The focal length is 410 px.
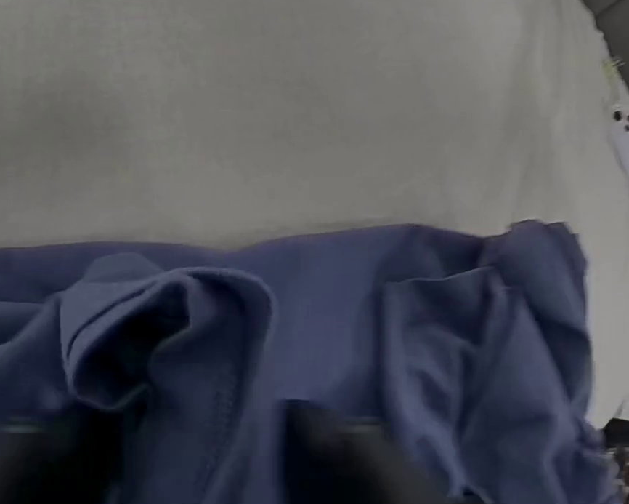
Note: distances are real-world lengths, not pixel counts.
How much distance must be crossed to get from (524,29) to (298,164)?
373 mm

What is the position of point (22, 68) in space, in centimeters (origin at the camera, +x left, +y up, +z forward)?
(10.6, 7.1, 11.6)

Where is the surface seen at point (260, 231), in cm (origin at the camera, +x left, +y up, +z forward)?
(2.1, 0.8, 16.0)

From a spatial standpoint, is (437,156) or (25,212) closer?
(25,212)

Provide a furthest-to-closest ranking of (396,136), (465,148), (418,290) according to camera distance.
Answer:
(465,148) > (396,136) > (418,290)

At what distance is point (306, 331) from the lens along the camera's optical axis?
0.161m

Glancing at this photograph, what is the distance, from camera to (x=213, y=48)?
16.6 cm

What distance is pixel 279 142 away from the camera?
0.571 feet

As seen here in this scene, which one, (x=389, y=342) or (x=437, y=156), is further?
(x=437, y=156)

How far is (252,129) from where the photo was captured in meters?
0.167

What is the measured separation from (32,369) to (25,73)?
0.359 feet

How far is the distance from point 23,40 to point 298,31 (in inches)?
5.36

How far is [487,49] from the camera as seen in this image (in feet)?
1.028

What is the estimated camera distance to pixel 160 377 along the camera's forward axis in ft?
0.362

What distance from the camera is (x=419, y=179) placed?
220 millimetres

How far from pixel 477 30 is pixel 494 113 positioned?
9.0cm

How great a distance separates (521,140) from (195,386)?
301 millimetres

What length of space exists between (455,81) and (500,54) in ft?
0.346

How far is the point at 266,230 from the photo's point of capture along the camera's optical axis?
162mm

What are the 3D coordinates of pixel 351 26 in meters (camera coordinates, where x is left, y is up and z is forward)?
(-0.028, 0.130, 0.222)

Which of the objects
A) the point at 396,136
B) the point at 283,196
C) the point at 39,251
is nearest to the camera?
the point at 39,251

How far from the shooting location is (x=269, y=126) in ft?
0.567

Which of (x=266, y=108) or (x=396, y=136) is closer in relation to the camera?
(x=266, y=108)
